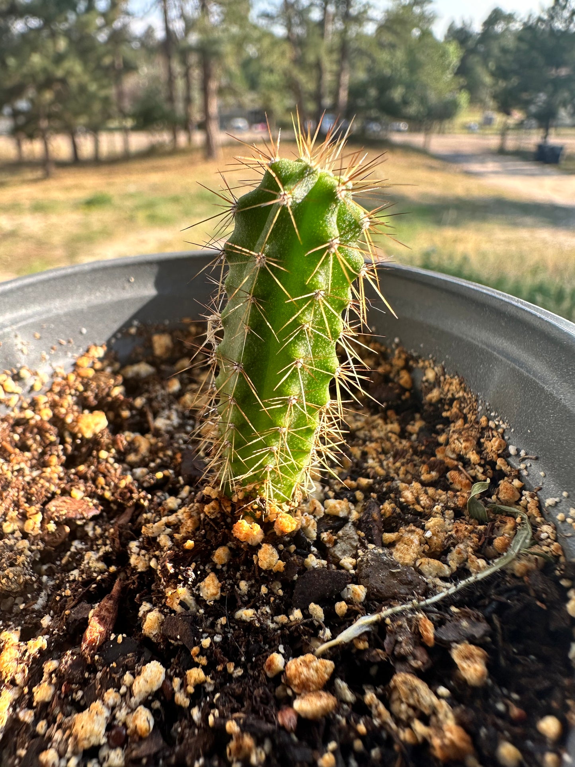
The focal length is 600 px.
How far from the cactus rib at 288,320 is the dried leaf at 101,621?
5.6 centimetres.
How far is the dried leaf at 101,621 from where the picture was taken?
9.4 centimetres.
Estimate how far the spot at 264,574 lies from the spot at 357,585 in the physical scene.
1.6 centimetres.
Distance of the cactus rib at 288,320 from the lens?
9.5 centimetres.
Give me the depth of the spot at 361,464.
12.6 centimetres.
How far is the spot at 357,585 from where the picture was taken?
9.7 centimetres.
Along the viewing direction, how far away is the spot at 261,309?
9.6 centimetres.
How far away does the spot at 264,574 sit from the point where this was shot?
10.2 centimetres.
